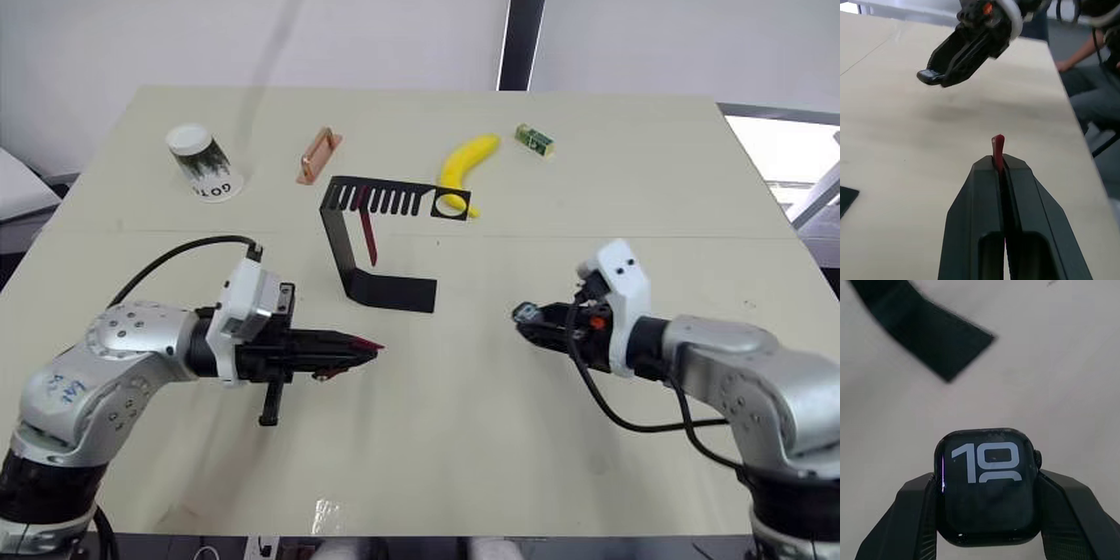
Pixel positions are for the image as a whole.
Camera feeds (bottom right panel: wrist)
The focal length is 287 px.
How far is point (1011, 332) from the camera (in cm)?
22.9
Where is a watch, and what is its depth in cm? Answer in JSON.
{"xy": [988, 487], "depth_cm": 9.1}
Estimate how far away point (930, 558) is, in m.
0.076
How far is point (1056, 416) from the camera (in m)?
0.185
